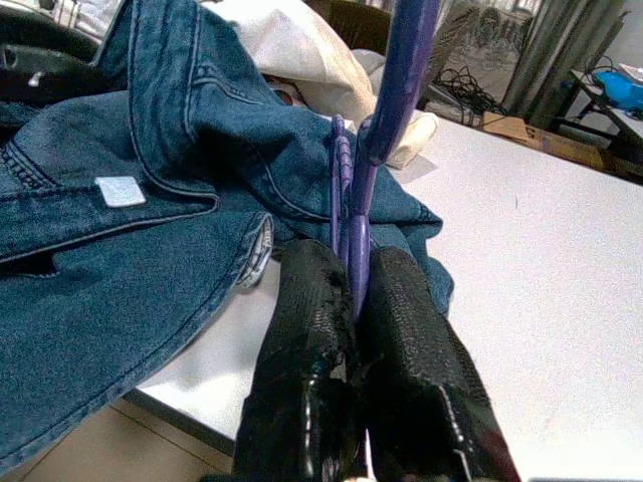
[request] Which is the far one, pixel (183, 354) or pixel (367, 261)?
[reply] pixel (183, 354)
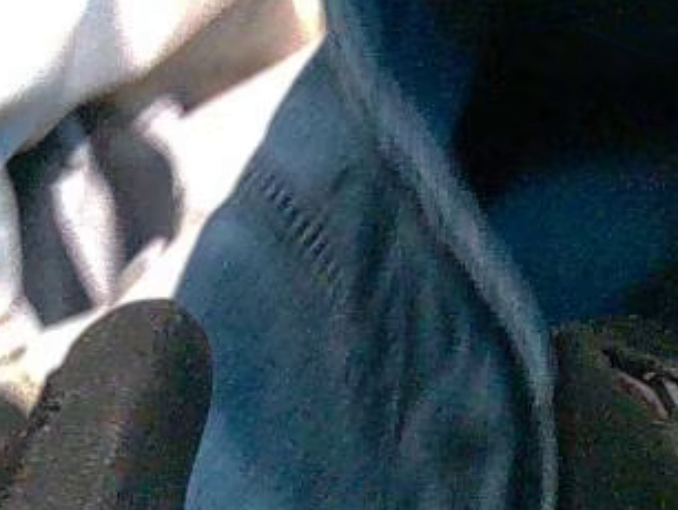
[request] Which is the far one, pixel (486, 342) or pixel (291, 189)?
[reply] pixel (291, 189)
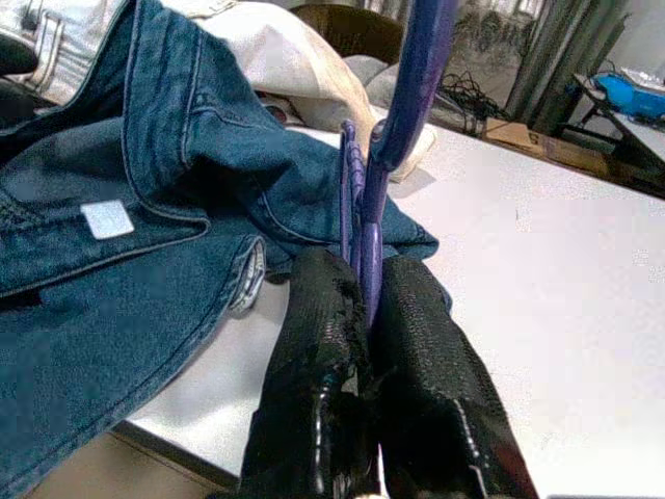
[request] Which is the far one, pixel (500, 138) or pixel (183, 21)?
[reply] pixel (500, 138)
